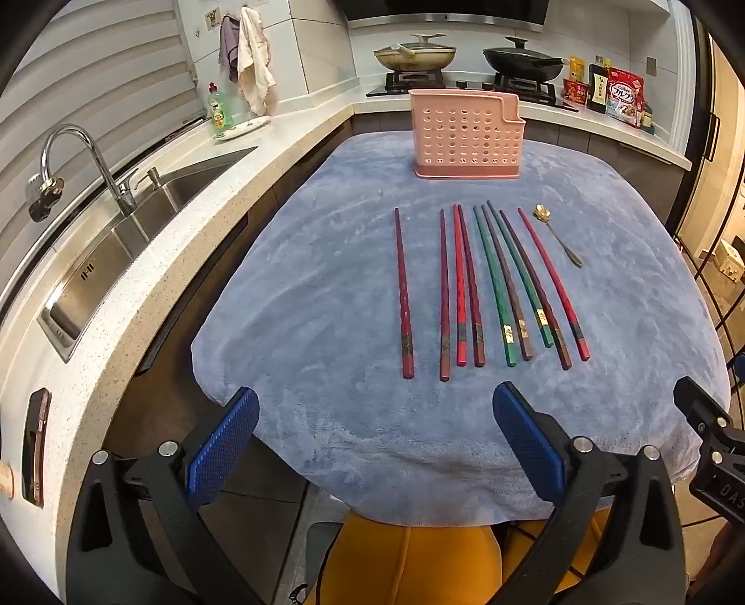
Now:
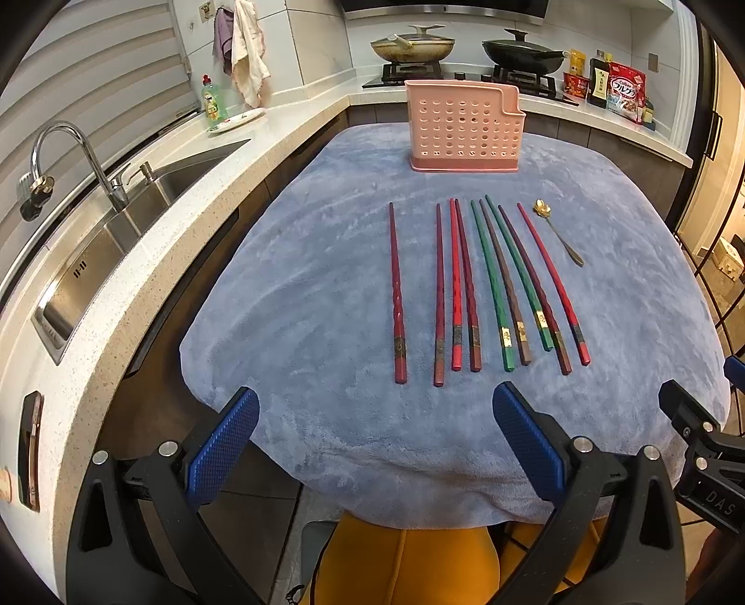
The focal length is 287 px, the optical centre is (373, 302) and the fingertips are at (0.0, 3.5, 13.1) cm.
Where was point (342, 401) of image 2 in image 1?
[352, 395]
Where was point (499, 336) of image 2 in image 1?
[501, 333]
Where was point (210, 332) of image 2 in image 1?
[221, 331]
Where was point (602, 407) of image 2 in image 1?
[602, 400]
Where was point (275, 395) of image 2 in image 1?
[287, 390]
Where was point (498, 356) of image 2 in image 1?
[501, 352]
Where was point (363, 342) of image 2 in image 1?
[372, 339]
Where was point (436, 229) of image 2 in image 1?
[440, 233]
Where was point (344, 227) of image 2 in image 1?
[351, 232]
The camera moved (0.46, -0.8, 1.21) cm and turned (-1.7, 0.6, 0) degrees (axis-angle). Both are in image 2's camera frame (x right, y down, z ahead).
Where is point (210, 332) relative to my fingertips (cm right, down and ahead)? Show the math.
Match in image 1: (221, 331)
Lens distortion: too large to triangulate
Depth: about 26.4 cm
Right of the camera: about -17.1 cm
Down from the camera: about 3.2 cm
Offset = (right, down, depth) - fingertips = (-17.1, 3.2, 26.4) - (0.0, 3.5, 13.1) = (-17.1, -0.3, 13.3) cm
Between the fingers? no
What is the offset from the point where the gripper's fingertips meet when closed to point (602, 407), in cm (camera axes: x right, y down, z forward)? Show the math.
Match in image 1: (602, 400)
Lens distortion: too large to triangulate
Depth: about 16.9 cm
Right of the camera: about 19.1 cm
Down from the camera: about 8.8 cm
Offset = (right, down, depth) - fingertips = (19.1, 8.8, 16.9) - (0.0, 3.5, 13.1) = (19.1, 5.3, 3.8) cm
Between the fingers? no
